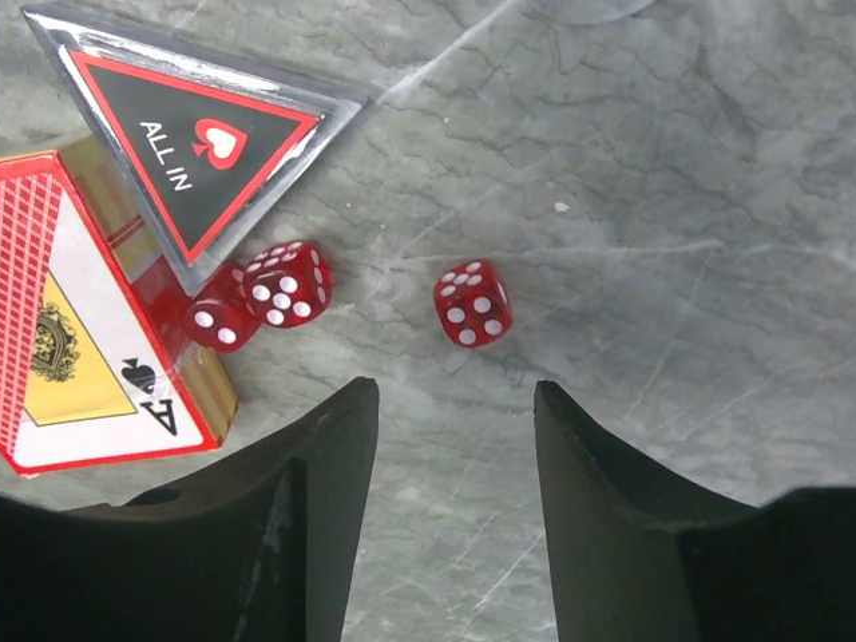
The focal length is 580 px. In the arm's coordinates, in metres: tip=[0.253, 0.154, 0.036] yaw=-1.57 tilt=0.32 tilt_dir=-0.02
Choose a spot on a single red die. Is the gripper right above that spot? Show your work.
Single red die: at (474, 302)
Where the gripper would land: (455, 326)
Error right in the image ≈ 0.006 m
Error up in the image ≈ 0.017 m
Image right, in the arm's axes = (cos(yaw), sin(yaw)) = (cos(-1.57), sin(-1.57)) = (0.001, -1.000)
Image up, in the arm's axes = (-sin(yaw), cos(yaw)) = (1.000, 0.001)
Move = error right · image right + error up · image up = 0.006 · (0.001, -1.000) + 0.017 · (1.000, 0.001) = (0.017, -0.006) m
Goal = tip + move = (0.253, 0.154) + (0.017, -0.006) = (0.270, 0.148) m
Distance to move = √(0.017² + (-0.006)²) = 0.018 m
Lined up (within 0.02 m)? 0.018 < 0.02, so yes
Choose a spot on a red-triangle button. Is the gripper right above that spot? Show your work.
Red-triangle button: at (202, 147)
Where the gripper would land: (455, 326)
Error right in the image ≈ -0.058 m
Error up in the image ≈ 0.057 m
Image right, in the arm's axes = (cos(yaw), sin(yaw)) = (cos(-1.57), sin(-1.57)) = (0.001, -1.000)
Image up, in the arm's axes = (-sin(yaw), cos(yaw)) = (1.000, 0.001)
Move = error right · image right + error up · image up = -0.058 · (0.001, -1.000) + 0.057 · (1.000, 0.001) = (0.057, 0.058) m
Goal = tip + move = (0.253, 0.154) + (0.057, 0.058) = (0.310, 0.212) m
Distance to move = √(0.057² + 0.058²) = 0.081 m
Lined up (within 0.02 m)? 0.081 ≥ 0.02, so no
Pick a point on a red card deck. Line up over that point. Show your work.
Red card deck: at (31, 321)
Where the gripper would land: (455, 326)
Error right in the image ≈ -0.108 m
Error up in the image ≈ 0.016 m
Image right, in the arm's axes = (cos(yaw), sin(yaw)) = (cos(-1.57), sin(-1.57)) = (0.001, -1.000)
Image up, in the arm's axes = (-sin(yaw), cos(yaw)) = (1.000, 0.001)
Move = error right · image right + error up · image up = -0.108 · (0.001, -1.000) + 0.016 · (1.000, 0.001) = (0.016, 0.108) m
Goal = tip + move = (0.253, 0.154) + (0.016, 0.108) = (0.269, 0.262) m
Distance to move = √(0.016² + 0.108²) = 0.109 m
Lined up to begin with (within 0.02 m)? 0.109 ≥ 0.02, so no
